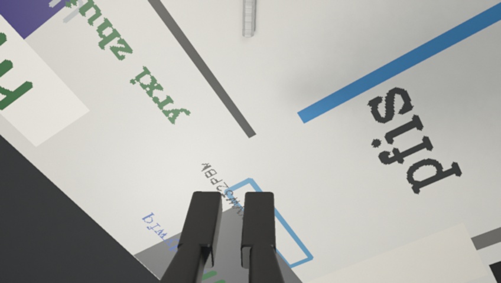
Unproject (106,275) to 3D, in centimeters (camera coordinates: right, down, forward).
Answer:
(-48.4, 45.6, 125.0)

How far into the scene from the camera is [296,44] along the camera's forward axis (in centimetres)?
17.2

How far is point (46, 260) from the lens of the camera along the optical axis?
1.222 meters

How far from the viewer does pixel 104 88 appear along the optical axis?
0.187 m

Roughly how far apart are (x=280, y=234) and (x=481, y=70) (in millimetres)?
141

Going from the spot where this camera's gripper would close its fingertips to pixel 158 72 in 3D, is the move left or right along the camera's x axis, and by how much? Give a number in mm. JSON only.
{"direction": "left", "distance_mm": 39}

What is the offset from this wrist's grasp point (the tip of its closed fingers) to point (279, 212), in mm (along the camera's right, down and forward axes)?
(23, 22, 99)

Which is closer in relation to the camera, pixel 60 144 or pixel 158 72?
pixel 158 72

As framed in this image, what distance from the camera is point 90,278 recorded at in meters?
1.261

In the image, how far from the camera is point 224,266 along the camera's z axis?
0.248m

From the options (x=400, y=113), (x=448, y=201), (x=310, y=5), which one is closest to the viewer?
(x=310, y=5)

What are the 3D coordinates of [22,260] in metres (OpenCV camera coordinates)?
(-0.756, 0.397, 1.228)

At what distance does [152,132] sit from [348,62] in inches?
4.18

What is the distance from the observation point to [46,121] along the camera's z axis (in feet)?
0.648

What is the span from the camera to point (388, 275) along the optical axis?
247mm

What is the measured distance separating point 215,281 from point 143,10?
0.597 ft

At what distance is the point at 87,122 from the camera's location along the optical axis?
19.7cm

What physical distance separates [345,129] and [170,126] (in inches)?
3.62

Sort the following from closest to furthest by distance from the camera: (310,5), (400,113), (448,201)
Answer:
(310,5), (400,113), (448,201)

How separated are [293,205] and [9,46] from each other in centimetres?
16.9

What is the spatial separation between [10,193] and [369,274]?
1.147 meters

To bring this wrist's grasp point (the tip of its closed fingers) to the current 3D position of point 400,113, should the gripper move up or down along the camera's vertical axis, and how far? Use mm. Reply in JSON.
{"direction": "up", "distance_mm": 34}

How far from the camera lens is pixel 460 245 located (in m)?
0.231

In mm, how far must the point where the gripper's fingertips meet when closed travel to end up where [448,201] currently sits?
151

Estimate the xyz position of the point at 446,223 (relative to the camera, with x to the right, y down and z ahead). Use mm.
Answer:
(118, 49, 222)

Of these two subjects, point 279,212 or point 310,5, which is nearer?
point 310,5

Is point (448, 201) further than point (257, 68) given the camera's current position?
Yes
